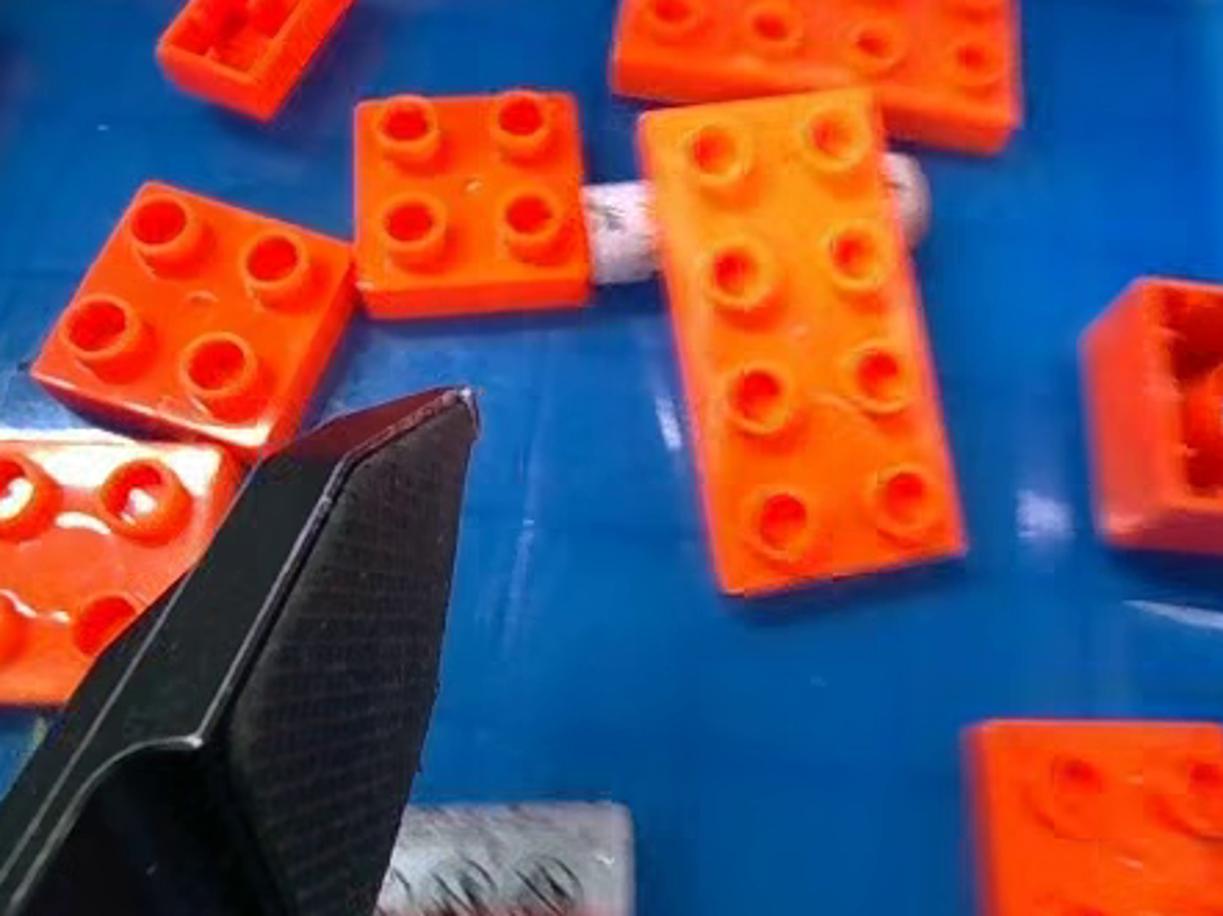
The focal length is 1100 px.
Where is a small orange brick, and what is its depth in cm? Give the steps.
Location: (469, 184)
Edges: (356, 209), (580, 199)
Apparent size = sqrt((580 - 356)**2 + (209 - 199)**2) = 224 px
Actual size ~ 3.2 cm
Distance from the camera = focal length * actual size / apparent size = 1100 * 3.2 / 224 = 15.7 cm
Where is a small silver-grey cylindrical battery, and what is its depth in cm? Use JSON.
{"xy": [482, 870], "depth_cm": 12.1}
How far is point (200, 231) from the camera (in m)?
0.148
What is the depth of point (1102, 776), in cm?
13.1
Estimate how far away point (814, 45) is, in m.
0.177
